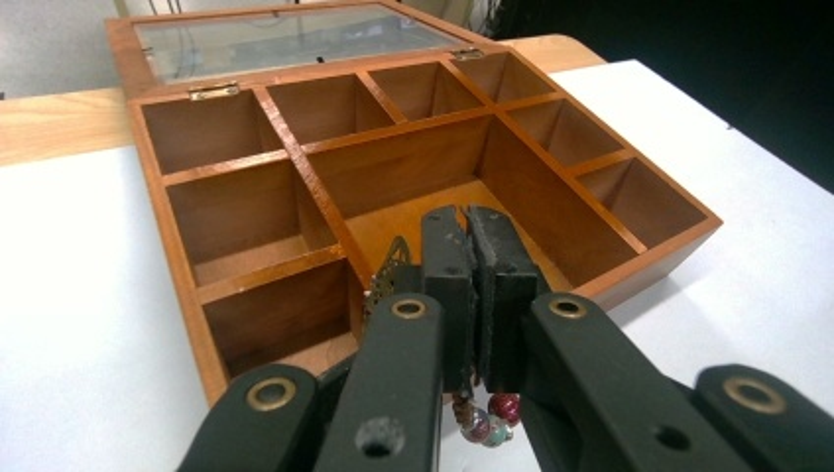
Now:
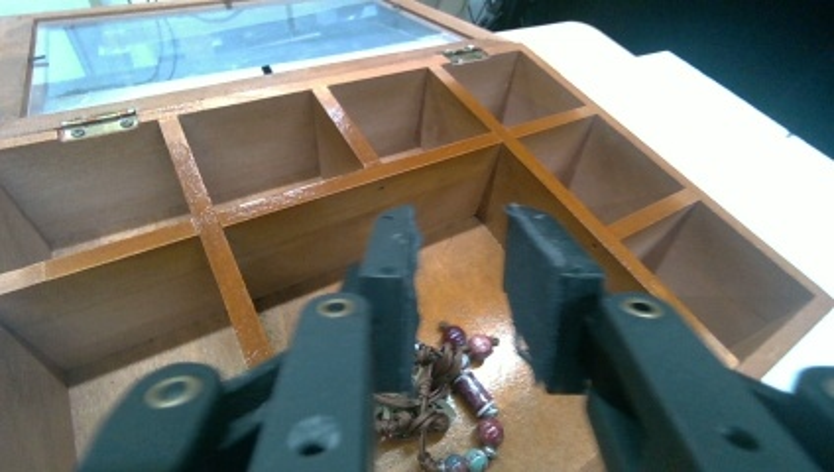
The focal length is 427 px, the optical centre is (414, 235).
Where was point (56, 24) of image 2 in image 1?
[146, 26]
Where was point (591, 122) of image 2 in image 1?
[561, 104]
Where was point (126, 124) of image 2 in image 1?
[231, 91]
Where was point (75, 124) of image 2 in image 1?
[198, 90]
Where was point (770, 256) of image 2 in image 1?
[680, 192]
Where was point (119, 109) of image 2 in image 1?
[223, 81]
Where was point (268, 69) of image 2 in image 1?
[321, 60]
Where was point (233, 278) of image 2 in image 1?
[317, 183]
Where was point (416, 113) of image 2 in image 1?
[429, 96]
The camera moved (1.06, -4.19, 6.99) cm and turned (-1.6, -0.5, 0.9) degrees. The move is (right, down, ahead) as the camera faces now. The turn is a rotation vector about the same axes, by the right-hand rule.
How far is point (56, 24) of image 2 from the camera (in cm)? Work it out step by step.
Match in image 1: (146, 26)
Lens distortion: small
Without the rotation = (146, 26) rotated by (1.6, 0.5, -0.9) degrees = (144, 16)
Parallax in x = 144 - 56 = 88 px
Pixels from centre = 144 - 414 = -270 px
Depth = (focal length * move right - pixels from centre * move ahead) / parallax = (427 * 1.06 - (-270) * 6.99) / 88 = (452.62 - (-1887.3)) / 88 = 2339.92 / 88 = 26.6 cm
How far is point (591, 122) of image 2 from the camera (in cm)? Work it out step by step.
Match in image 1: (561, 104)
Lens distortion: small
Without the rotation = (561, 104) rotated by (1.6, 0.5, -0.9) degrees = (564, 88)
Parallax in y = 88 - 122 = -34 px
Pixels from centre = 88 - 235 = -147 px
Depth = (focal length * move down - pixels from centre * move ahead) / parallax = (427 * (-4.19) - (-147) * 6.99) / (-34) = (-1789.13 - (-1027.53)) / (-34) = -761.6 / (-34) = 22.4 cm
